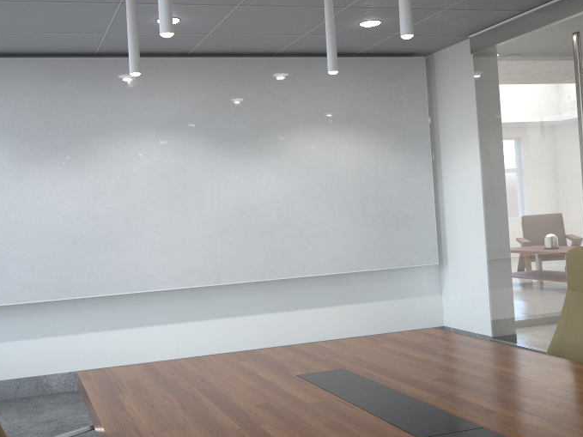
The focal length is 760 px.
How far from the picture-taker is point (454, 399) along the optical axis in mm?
3227

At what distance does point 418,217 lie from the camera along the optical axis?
908 cm

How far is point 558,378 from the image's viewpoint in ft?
11.5

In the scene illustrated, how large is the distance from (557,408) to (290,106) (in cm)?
595

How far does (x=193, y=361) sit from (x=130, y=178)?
12.7 ft

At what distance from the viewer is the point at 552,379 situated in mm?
3479

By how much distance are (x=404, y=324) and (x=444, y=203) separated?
60.0 inches

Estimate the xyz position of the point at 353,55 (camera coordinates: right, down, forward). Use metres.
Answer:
(0.72, -1.92, 8.98)

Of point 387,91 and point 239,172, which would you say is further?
point 387,91

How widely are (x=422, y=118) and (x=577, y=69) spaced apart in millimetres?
2592

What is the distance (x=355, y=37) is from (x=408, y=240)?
97.6 inches

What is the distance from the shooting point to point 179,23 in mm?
6900

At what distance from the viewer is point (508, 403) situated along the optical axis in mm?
3117

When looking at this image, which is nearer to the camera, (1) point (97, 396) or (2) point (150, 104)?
(1) point (97, 396)

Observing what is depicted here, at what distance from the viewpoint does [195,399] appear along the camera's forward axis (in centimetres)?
347

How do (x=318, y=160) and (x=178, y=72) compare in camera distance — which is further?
(x=318, y=160)

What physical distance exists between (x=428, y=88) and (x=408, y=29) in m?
5.36

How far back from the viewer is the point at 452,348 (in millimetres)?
4325

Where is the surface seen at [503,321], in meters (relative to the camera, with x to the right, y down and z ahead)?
(2.25, 1.09, 8.25)

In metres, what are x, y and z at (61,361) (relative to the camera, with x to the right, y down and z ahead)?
(-2.39, 1.49, 7.82)

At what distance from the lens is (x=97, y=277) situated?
776 centimetres

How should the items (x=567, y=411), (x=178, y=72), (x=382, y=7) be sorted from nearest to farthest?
(x=567, y=411)
(x=382, y=7)
(x=178, y=72)

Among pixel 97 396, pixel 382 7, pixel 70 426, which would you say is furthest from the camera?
pixel 382 7
